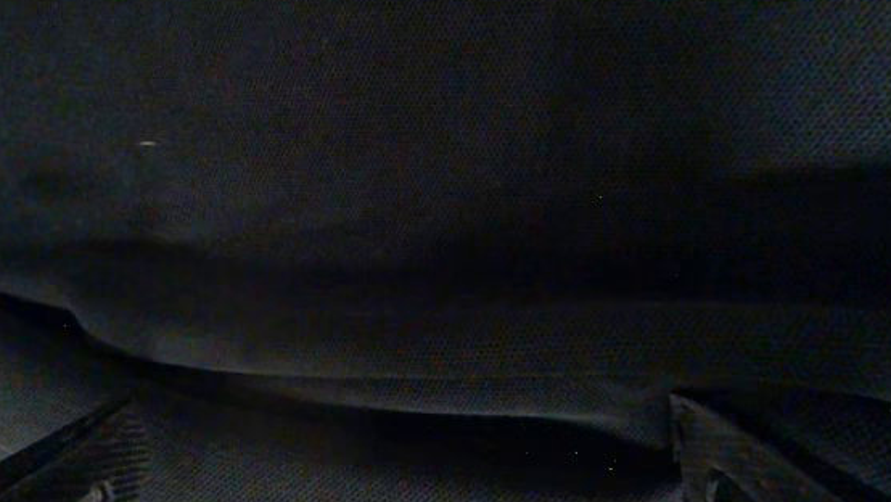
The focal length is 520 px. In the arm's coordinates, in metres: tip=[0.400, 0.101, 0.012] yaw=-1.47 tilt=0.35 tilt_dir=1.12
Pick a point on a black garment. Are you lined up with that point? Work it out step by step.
Black garment: pixel (402, 201)
Going straight down, the gripper lands at: (411, 391)
Error right in the image ≈ -0.003 m
Error up in the image ≈ 0.039 m
Image right, in the arm's axes = (cos(yaw), sin(yaw)) = (cos(-1.47), sin(-1.47)) = (0.101, -0.995)
Image up, in the arm's axes = (-sin(yaw), cos(yaw)) = (0.995, 0.101)
Move = error right × image right + error up × image up = -0.003 × (0.101, -0.995) + 0.039 × (0.995, 0.101) = (0.039, 0.007) m
Target = tip + move = (0.400, 0.101) + (0.039, 0.007) = (0.439, 0.108) m
Distance to move = √(0.039² + 0.007²) = 0.040 m
Lined up (within 0.02 m)? 0.040 ≥ 0.02, so no
